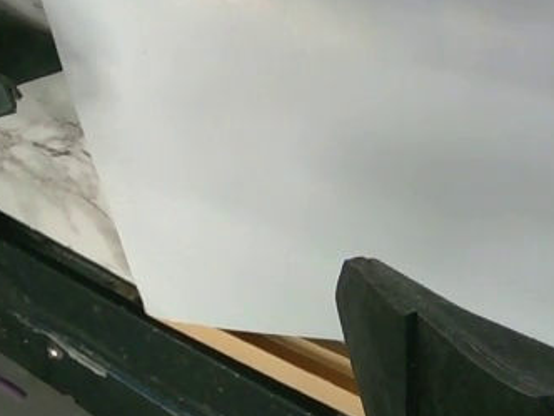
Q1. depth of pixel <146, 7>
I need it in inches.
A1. 10.5

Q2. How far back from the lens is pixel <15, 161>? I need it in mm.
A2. 373

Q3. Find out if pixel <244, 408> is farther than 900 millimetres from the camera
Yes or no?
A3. no

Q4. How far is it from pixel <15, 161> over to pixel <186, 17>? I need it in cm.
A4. 17.1

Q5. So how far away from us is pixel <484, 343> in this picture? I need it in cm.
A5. 9.7

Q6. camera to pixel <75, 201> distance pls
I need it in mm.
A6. 360

